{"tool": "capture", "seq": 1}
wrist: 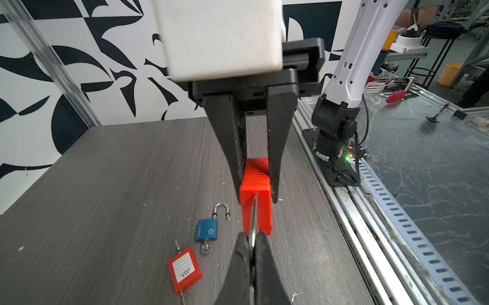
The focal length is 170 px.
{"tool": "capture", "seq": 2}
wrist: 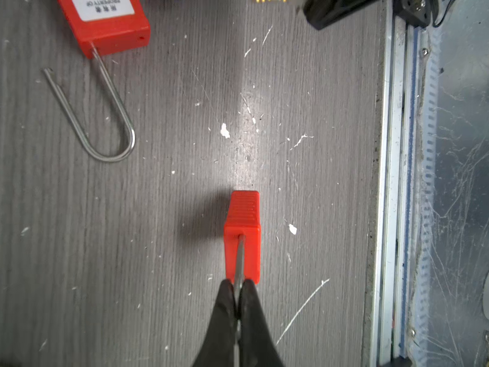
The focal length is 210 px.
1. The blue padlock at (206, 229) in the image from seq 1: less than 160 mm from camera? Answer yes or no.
No
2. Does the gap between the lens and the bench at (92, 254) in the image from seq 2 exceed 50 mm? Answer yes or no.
Yes
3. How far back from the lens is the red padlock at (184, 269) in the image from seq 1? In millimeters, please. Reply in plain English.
Looks like 266 mm.
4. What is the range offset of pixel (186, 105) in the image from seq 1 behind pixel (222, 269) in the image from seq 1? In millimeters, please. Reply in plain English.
by 389 mm
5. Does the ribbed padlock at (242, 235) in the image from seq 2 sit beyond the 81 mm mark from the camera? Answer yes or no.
Yes
